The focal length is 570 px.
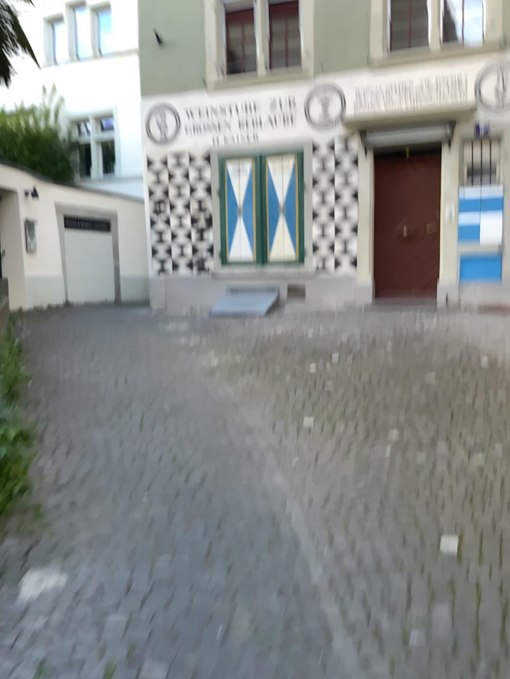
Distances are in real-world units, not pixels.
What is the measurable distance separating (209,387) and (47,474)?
2.03 metres

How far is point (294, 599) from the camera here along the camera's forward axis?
80.7 inches

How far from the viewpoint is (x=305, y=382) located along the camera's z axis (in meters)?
4.91

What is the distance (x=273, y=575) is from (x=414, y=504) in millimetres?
862

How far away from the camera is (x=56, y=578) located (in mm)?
2104

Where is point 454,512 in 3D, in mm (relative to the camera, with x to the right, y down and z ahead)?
(921, 828, 2600)

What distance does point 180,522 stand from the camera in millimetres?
2561

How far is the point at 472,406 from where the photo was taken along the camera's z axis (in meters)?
4.02

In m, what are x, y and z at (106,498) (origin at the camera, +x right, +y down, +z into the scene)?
(-0.72, 0.81, 2.75)

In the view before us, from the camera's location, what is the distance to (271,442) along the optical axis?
3574 mm

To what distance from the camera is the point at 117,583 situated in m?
2.09

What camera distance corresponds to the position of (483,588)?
2.06 meters

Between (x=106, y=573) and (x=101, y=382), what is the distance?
9.52ft

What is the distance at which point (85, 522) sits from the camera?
99.1 inches

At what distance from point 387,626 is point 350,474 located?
1168 mm

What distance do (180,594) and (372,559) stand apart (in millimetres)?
781

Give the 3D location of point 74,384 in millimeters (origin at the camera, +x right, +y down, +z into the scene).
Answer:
(-1516, 445, 4777)

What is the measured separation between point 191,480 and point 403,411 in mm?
1722
